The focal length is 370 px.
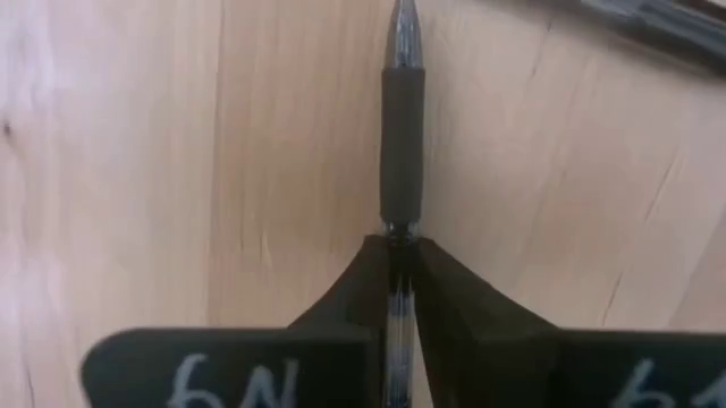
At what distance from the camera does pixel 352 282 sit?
0.075 metres

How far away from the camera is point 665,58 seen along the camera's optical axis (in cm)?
7.7

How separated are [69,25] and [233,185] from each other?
0.171 ft

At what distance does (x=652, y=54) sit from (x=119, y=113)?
0.402ft

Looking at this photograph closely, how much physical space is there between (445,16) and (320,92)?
0.104ft

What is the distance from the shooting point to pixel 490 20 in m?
0.079

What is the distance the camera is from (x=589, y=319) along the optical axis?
98mm

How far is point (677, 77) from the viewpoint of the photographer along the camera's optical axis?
78mm

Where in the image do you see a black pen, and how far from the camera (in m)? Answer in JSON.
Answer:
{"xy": [403, 136], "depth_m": 0.081}

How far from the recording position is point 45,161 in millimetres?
95

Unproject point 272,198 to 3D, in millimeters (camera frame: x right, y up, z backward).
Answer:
(-23, 1, -93)

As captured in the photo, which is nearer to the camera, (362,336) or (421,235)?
(362,336)

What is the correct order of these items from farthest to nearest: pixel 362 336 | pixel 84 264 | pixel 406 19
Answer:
pixel 84 264, pixel 406 19, pixel 362 336

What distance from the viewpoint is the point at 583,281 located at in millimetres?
95

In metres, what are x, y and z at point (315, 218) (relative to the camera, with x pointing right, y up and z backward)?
(-0.012, -0.004, -0.093)

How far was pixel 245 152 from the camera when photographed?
0.295 feet

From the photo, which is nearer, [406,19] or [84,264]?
[406,19]

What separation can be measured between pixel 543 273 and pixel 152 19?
0.113m
